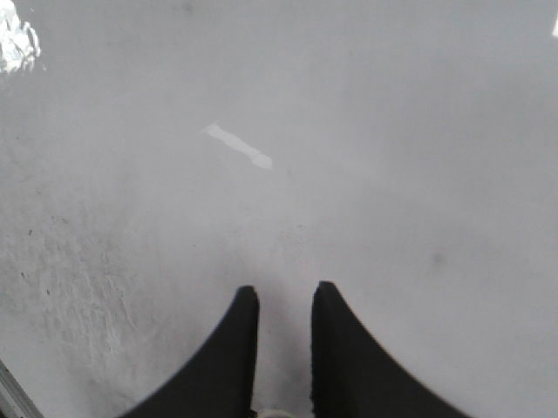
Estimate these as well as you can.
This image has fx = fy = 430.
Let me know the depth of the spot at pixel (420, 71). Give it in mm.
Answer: 171
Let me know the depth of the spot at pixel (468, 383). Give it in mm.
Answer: 159
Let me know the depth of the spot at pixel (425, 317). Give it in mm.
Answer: 166
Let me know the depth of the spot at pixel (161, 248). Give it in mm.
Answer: 225
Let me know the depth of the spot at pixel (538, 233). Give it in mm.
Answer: 151
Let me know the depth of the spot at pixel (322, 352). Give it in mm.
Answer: 97
